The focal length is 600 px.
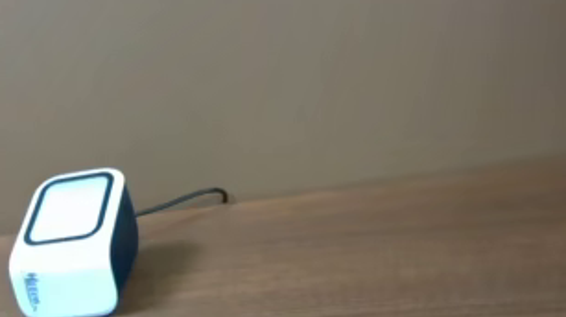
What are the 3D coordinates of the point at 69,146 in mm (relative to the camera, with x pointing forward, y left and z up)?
(633, 231, 13)

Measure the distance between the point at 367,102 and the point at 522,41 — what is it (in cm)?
14.8

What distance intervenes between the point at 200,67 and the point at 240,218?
0.511 feet

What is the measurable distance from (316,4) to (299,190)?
19.0 cm

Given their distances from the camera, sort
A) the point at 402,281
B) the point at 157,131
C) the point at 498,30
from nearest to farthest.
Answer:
the point at 402,281
the point at 498,30
the point at 157,131

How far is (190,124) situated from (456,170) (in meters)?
0.28

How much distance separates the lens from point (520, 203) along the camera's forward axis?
0.54 m

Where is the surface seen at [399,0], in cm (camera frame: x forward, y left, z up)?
(56.6, -10.3, 14.1)

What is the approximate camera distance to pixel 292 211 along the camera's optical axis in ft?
1.99

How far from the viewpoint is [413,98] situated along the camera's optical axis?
60.0 centimetres

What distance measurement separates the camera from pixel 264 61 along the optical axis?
0.59 m

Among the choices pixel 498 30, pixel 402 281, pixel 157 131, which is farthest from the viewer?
pixel 157 131

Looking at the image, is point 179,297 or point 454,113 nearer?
point 179,297

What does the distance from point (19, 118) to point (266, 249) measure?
30.5 centimetres

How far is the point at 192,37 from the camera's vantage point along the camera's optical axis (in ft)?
1.92

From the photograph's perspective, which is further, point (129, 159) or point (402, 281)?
point (129, 159)

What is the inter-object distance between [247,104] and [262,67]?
4.0cm

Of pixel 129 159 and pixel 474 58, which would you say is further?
pixel 129 159

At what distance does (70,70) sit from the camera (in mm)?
602

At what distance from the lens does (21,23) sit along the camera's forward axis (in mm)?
585

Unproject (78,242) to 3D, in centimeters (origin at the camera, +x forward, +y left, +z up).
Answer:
(47.2, 16.7, -6.8)

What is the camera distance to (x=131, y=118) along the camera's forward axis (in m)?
0.62

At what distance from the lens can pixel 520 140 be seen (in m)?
0.61
